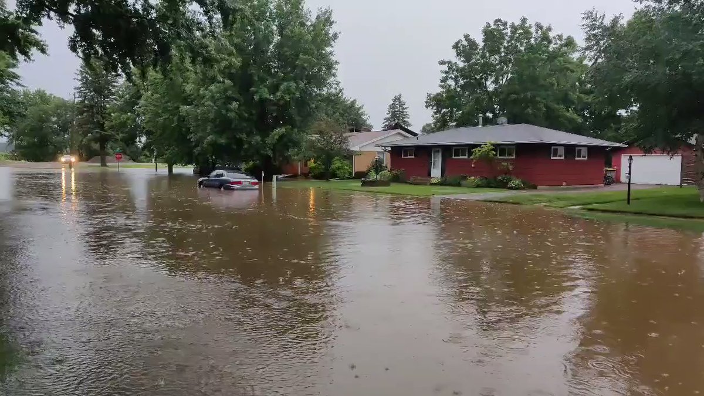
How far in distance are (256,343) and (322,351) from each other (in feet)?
2.31

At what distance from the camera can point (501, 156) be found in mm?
33781

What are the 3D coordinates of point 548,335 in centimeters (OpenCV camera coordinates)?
(211, 148, 598)

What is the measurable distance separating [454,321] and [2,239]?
10551mm

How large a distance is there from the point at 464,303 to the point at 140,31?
12040mm

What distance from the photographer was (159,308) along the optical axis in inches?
269

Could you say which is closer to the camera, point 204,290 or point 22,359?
point 22,359

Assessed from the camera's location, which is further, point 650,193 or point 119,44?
point 650,193

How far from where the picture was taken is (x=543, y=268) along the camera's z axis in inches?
380

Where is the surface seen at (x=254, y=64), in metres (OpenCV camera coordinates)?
(-7.00, -9.64, 40.16)

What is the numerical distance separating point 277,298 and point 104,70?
13533 mm

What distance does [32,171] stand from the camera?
198ft

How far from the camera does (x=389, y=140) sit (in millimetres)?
47938

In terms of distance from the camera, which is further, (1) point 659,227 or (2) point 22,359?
(1) point 659,227

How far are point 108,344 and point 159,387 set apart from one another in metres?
1.33

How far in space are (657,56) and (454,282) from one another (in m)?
15.4

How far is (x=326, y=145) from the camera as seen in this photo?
4209 cm

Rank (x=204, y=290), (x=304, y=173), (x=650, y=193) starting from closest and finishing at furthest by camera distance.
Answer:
1. (x=204, y=290)
2. (x=650, y=193)
3. (x=304, y=173)

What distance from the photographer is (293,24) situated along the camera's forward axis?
39781 mm

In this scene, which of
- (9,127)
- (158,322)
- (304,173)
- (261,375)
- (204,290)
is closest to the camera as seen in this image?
(261,375)

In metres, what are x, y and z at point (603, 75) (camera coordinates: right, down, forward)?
(9.38, -4.57, 20.78)

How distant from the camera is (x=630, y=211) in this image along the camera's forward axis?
1928cm

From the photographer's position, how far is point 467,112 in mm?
51438
